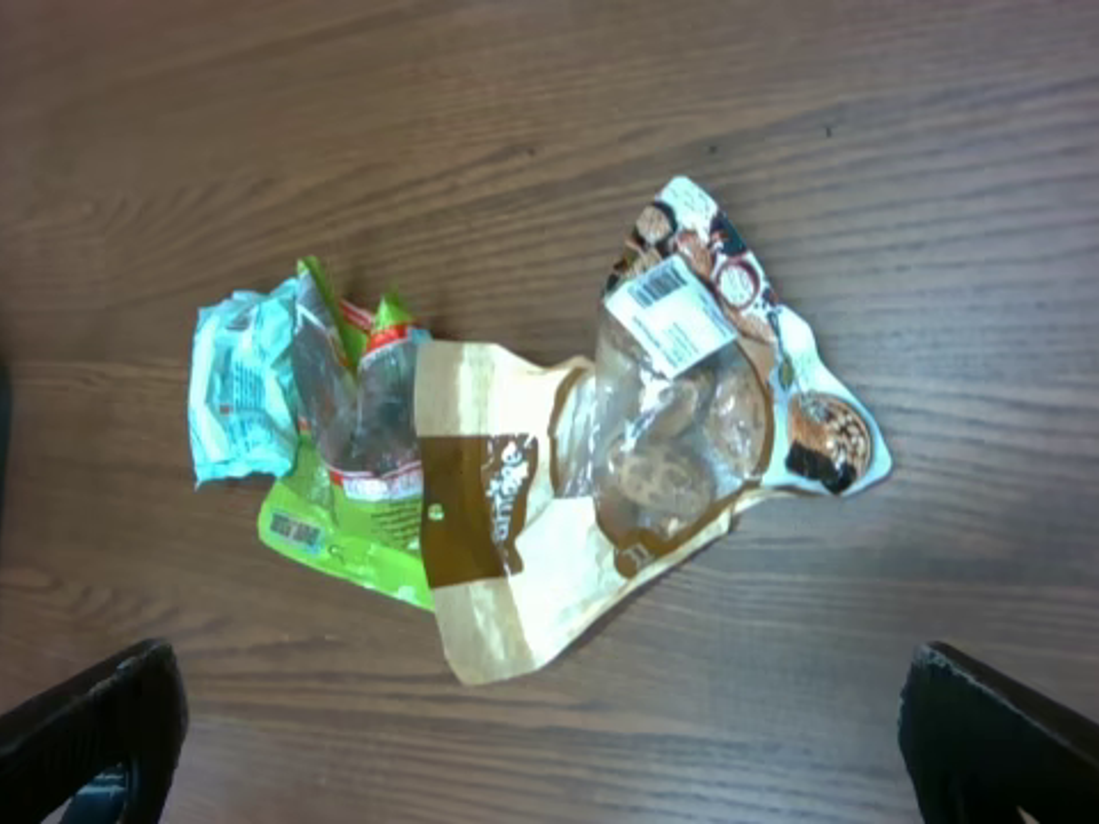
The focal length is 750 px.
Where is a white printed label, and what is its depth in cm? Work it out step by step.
Location: (665, 307)
Edge pixels: (639, 276), (704, 356)
Size in pixels = sqrt((704 - 639)**2 + (356 - 276)**2) = 103 px
Actual size ~ 4.5 cm
Depth = focal length * actual size / size in pixels = 750 * 4.5 / 103 = 32.8 cm
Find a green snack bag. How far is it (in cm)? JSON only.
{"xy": [344, 506], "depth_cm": 38.4}
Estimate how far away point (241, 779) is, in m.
0.465
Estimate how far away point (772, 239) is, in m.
0.339
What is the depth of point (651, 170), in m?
0.367
